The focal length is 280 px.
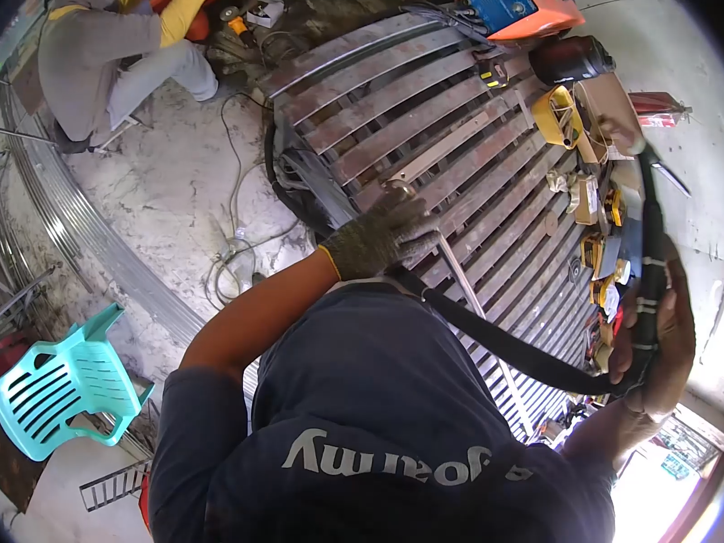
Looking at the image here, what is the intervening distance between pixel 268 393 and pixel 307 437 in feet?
0.531

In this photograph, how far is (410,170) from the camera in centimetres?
54.7

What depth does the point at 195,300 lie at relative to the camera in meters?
1.262

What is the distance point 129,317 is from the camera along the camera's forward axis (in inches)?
44.34

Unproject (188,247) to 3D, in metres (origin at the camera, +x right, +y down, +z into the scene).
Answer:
(-0.881, -0.125, 1.216)

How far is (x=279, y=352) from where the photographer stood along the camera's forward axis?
382mm

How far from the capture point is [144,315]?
1.191 m

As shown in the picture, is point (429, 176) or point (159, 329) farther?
point (159, 329)

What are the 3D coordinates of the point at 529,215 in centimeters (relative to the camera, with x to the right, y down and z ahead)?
(48.6, -16.3, 69.3)

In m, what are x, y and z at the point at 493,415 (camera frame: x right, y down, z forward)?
(0.155, 0.165, 0.265)

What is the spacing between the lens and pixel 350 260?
43.4cm

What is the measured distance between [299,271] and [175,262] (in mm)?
1156

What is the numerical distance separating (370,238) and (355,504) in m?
0.353

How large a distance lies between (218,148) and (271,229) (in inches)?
19.58

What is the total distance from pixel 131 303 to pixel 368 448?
5.166ft

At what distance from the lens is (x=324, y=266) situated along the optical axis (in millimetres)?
442

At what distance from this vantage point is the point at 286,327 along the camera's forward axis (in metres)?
0.404

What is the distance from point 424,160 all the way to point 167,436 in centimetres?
63.7

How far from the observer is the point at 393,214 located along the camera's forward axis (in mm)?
426
